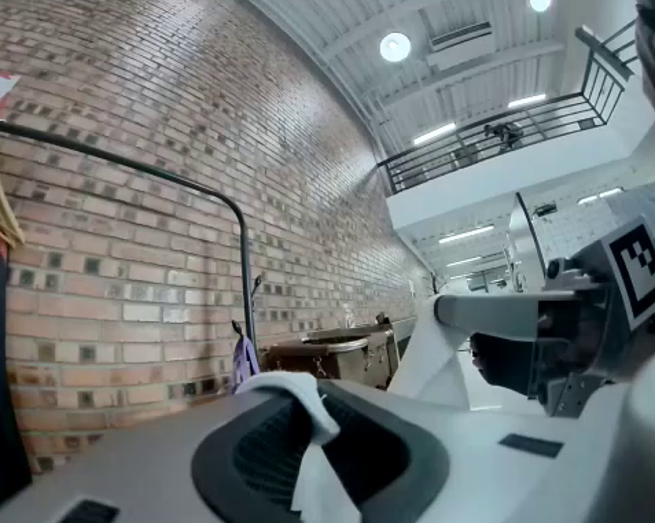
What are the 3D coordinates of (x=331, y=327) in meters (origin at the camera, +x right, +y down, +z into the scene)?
(0.029, 0.420, 1.279)

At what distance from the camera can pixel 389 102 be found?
4411 mm

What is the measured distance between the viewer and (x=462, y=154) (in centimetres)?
322.6

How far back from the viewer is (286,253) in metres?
1.093

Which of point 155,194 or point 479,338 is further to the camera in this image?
point 155,194

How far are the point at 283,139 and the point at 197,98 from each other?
0.670 m

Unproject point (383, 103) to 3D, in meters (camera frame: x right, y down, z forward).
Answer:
(1.446, -3.946, 4.459)

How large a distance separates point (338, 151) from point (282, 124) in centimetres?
100.2

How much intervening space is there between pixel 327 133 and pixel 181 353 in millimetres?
2418

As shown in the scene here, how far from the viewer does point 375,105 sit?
4445 millimetres

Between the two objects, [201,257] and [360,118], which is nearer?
[201,257]

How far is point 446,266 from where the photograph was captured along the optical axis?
256.81 inches

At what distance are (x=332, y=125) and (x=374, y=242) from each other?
160.0 centimetres

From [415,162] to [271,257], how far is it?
4003 millimetres

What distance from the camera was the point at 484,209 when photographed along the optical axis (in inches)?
121.80

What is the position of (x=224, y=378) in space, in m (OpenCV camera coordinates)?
(-0.370, 0.424, 0.632)

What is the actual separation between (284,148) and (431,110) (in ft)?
18.286

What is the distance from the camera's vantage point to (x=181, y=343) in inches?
21.58

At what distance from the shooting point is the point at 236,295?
30.58 inches

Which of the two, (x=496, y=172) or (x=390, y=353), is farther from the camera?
(x=496, y=172)

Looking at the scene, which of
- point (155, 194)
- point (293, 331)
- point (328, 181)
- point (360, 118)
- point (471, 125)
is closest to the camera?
point (155, 194)

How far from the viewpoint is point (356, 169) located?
264.7cm

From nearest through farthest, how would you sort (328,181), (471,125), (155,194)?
(155,194) → (328,181) → (471,125)
